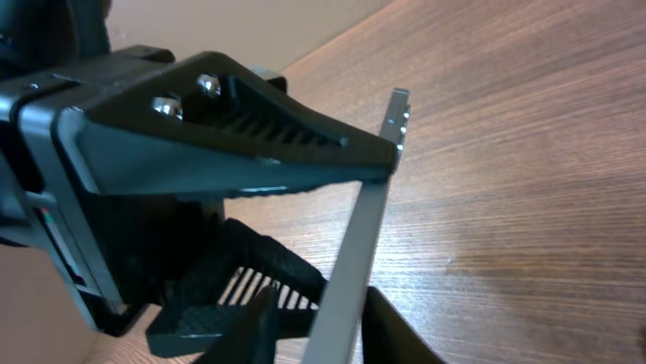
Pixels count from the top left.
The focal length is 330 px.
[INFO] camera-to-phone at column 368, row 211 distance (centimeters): 9.0
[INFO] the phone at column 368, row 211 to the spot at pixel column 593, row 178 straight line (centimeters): 19.6
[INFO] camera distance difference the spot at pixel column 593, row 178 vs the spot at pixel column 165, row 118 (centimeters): 12.9
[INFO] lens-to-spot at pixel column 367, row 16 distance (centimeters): 49.8
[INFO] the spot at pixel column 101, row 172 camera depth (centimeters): 7.4
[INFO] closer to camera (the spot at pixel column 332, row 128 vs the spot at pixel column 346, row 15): spot at pixel column 332, row 128
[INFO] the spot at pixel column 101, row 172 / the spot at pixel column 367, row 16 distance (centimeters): 50.7
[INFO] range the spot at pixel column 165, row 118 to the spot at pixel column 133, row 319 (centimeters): 9.7
